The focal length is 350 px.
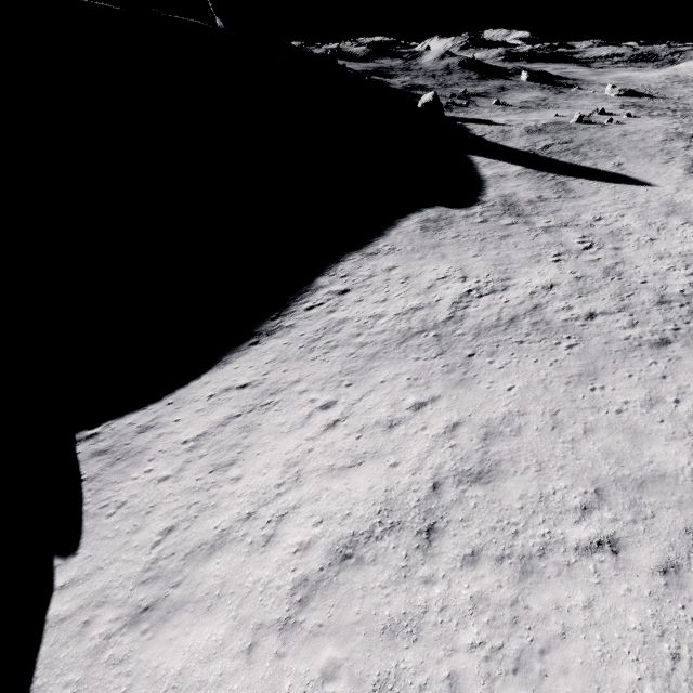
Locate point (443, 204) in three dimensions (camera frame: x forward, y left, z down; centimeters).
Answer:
(3130, -875, -1286)

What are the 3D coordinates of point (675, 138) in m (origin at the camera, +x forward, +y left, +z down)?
(40.88, -38.77, -24.59)

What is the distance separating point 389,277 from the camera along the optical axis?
824 inches

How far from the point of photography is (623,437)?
1042cm

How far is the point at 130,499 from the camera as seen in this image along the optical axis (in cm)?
1090

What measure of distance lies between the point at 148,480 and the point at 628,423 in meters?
15.5

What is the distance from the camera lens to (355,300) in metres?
19.4

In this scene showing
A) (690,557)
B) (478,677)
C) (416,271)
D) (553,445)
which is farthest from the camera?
(416,271)

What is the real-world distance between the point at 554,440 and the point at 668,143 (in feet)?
161

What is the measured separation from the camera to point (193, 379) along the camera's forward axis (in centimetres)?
1547

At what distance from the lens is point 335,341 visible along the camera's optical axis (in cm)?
1669

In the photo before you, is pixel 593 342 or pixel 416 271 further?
pixel 416 271

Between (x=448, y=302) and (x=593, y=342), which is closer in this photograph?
(x=593, y=342)

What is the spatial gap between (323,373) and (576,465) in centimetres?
939

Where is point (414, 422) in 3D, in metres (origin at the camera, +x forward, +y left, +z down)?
(12.09, -2.36, 2.66)

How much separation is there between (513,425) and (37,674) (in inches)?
532

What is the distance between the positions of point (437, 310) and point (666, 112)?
279 feet

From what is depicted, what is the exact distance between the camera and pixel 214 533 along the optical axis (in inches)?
386

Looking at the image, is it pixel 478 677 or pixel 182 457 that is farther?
pixel 182 457

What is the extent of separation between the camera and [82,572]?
9.23m

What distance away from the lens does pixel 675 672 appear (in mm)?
6305

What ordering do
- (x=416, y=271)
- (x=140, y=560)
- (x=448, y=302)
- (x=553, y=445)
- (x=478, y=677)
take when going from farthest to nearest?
1. (x=416, y=271)
2. (x=448, y=302)
3. (x=553, y=445)
4. (x=140, y=560)
5. (x=478, y=677)

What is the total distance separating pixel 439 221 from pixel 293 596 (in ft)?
87.0
